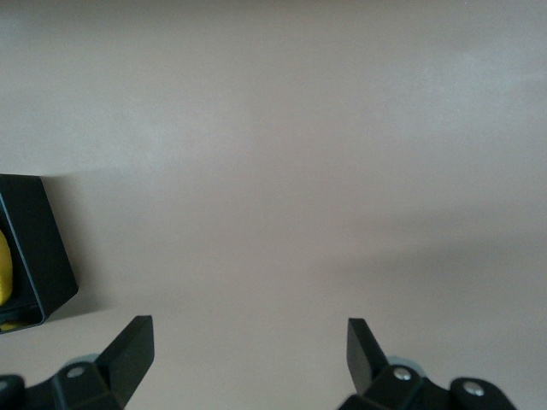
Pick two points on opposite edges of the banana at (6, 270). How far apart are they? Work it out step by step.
Real span: about 10.6 cm
Endpoints: (6, 240), (6, 301)
Apparent span = 301 - 240 = 61 px
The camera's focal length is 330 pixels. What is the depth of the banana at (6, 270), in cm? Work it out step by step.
Distance = focal length * real span / apparent span = 330 * 10.6 / 61 = 57.3 cm
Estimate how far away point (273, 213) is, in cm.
57.4
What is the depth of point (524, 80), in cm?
53.6
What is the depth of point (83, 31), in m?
0.55
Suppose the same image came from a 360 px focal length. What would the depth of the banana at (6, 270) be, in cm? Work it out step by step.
Distance = focal length * real span / apparent span = 360 * 10.6 / 61 = 62.6 cm
